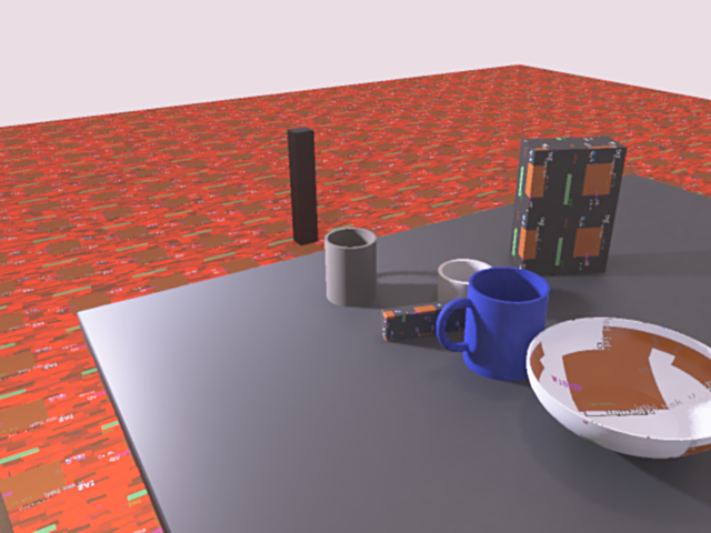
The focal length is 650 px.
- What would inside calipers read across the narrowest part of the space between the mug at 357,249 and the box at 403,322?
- 0.072 m
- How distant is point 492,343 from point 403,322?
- 0.122 m
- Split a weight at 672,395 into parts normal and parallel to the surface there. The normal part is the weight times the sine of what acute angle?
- 59°
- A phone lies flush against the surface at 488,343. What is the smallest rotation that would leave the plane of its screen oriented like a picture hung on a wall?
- 0°
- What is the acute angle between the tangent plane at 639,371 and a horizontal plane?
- 35°
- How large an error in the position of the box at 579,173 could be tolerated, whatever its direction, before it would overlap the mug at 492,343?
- 0.174 m
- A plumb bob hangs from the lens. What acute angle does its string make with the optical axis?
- 64°
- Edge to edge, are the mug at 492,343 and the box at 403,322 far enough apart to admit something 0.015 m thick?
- yes
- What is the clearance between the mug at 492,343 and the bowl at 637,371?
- 0.005 m
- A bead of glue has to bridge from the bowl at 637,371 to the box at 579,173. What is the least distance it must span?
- 0.215 m
